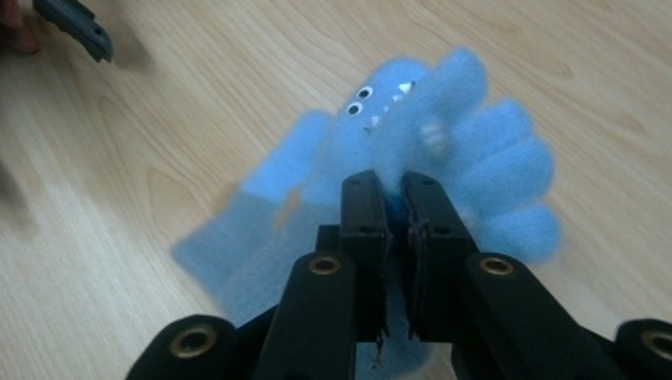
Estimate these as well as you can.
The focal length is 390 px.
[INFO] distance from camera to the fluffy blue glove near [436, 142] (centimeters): 11.4
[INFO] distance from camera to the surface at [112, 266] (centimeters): 18.8
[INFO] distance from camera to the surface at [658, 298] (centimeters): 17.3
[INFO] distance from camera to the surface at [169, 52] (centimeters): 23.6
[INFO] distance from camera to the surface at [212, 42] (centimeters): 23.9
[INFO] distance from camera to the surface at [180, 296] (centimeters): 18.1
